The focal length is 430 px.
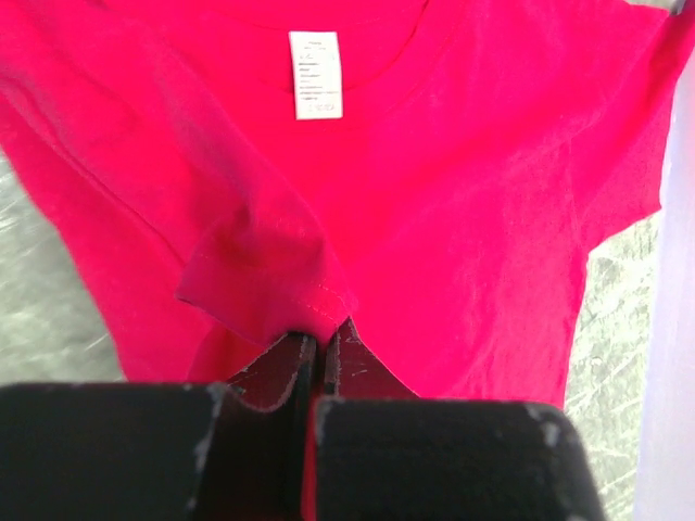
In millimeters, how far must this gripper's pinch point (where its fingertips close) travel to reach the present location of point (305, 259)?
21

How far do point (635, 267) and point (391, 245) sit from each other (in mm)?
303

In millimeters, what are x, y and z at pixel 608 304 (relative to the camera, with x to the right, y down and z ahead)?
(266, 42, 427)

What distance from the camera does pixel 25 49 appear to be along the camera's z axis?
0.536 feet

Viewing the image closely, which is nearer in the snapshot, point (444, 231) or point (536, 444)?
point (536, 444)

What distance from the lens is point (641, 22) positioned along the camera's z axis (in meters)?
0.299

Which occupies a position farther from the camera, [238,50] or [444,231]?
[444,231]

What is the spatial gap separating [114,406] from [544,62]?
12.93 inches

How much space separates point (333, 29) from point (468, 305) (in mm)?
216

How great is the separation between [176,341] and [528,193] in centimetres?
26.5

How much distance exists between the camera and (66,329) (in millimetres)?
211

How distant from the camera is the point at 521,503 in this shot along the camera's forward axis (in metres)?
0.029

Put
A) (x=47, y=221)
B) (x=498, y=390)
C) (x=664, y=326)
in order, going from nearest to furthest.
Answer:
1. (x=47, y=221)
2. (x=498, y=390)
3. (x=664, y=326)

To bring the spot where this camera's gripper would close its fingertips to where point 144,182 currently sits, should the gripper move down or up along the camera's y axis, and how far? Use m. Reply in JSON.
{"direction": "up", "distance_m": 0.054}

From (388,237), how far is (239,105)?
12.0 centimetres

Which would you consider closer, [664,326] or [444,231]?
[444,231]

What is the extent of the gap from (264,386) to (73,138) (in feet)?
0.521

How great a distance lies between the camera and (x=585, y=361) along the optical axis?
444mm

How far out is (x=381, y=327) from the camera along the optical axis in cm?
29.9

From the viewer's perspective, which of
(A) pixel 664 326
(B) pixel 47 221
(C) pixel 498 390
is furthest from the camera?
(A) pixel 664 326

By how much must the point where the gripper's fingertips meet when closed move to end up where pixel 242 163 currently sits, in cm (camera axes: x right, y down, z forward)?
(-3.7, -5.9, 2.7)

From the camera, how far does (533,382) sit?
0.410 meters

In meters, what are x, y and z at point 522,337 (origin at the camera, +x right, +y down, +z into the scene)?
(0.158, 0.066, 0.377)

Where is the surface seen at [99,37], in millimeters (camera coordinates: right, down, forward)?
(-100, -91, 170)

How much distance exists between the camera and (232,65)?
0.666ft

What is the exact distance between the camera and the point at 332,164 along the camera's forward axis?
0.794ft

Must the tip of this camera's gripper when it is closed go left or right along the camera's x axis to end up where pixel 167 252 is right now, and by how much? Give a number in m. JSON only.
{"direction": "left", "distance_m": 0.080}
